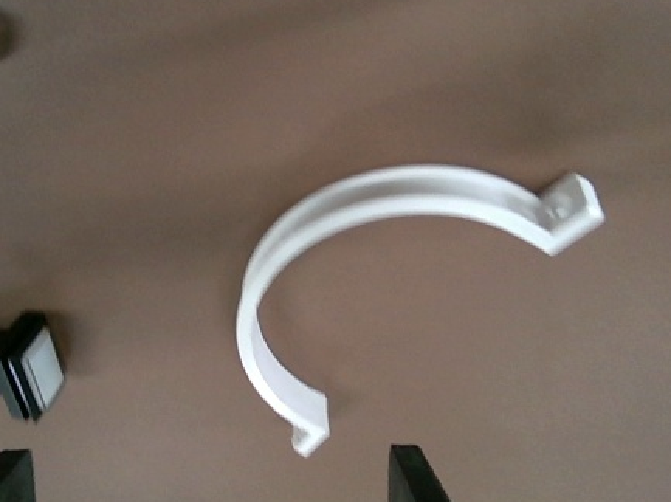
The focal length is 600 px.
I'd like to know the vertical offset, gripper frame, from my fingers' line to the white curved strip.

up: 6.0 cm

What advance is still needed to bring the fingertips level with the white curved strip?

8.3 cm

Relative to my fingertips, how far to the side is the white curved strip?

right: 13.0 cm

